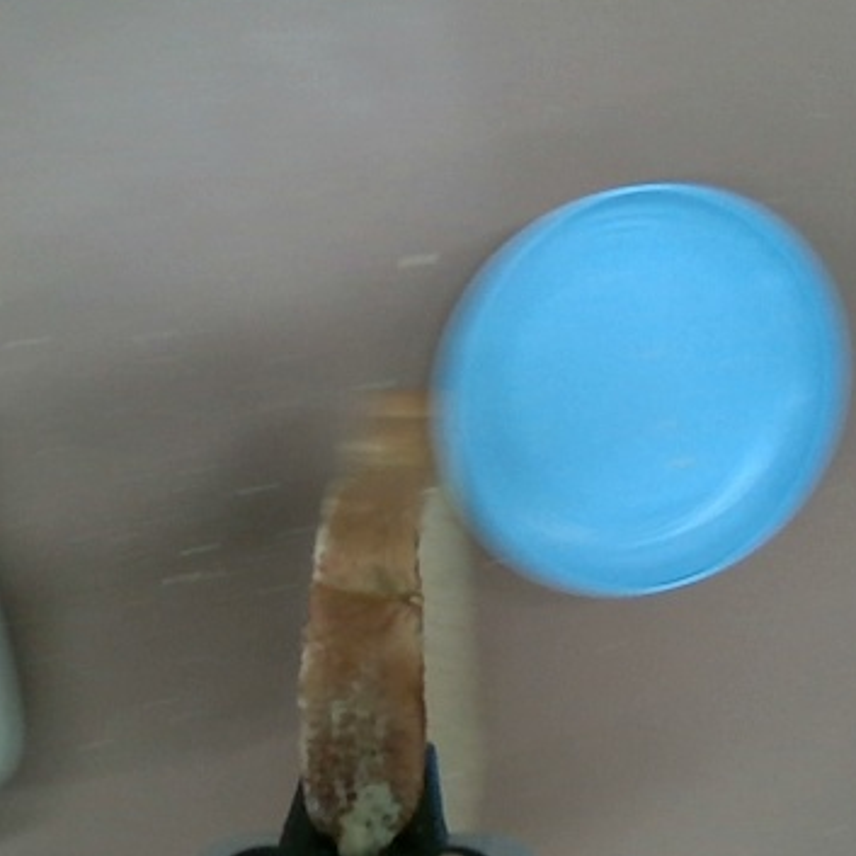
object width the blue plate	205 millimetres
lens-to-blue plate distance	461 millimetres
